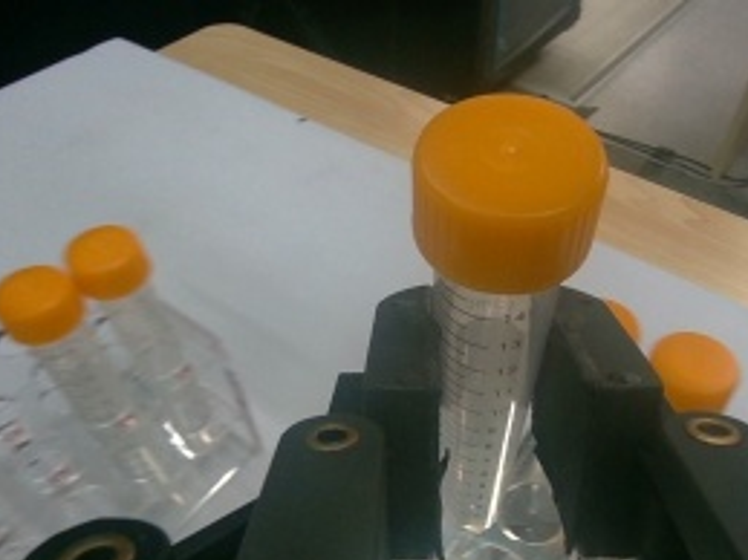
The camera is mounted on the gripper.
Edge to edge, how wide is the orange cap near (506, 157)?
1.7 cm
